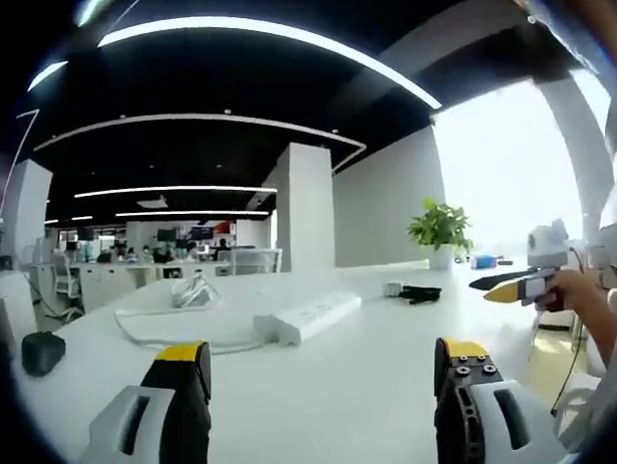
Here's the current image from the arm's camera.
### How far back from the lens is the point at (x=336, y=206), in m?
4.21 m.

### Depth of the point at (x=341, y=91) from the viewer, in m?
2.19 m.

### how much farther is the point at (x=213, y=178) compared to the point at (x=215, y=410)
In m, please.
4.46 m.

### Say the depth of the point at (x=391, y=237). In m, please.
2.94 m.

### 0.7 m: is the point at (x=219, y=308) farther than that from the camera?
Nope.

